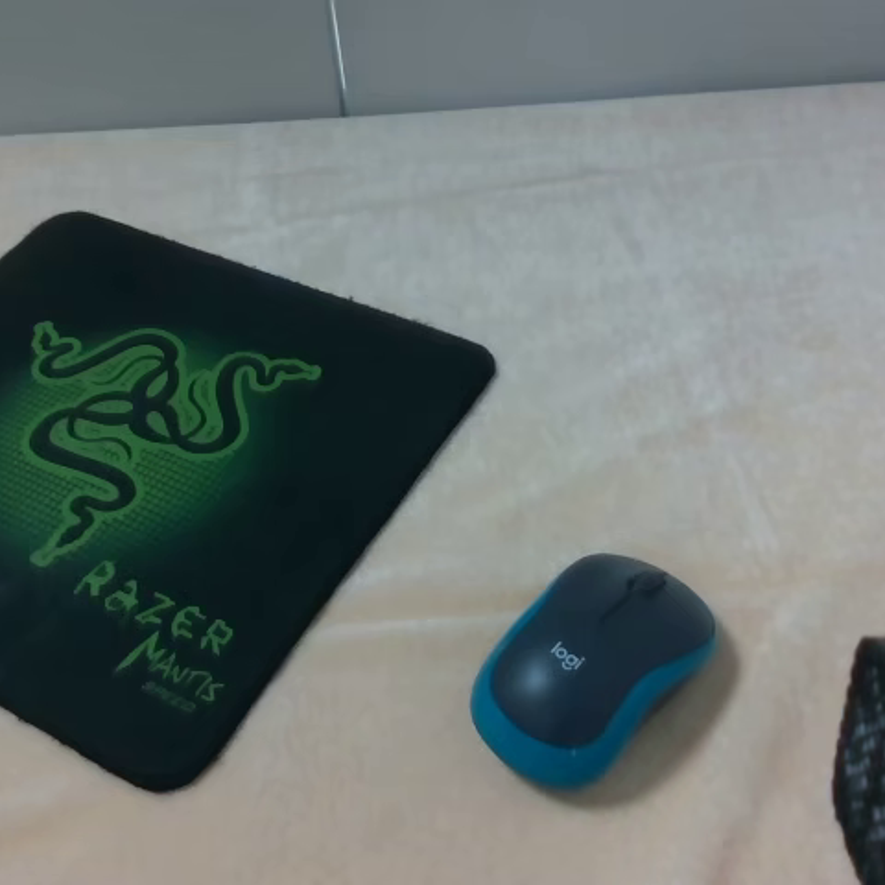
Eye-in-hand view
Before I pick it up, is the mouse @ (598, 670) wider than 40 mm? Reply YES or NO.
YES

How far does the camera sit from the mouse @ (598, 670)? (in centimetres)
around 36.7 cm

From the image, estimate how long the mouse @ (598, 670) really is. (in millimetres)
around 90 mm

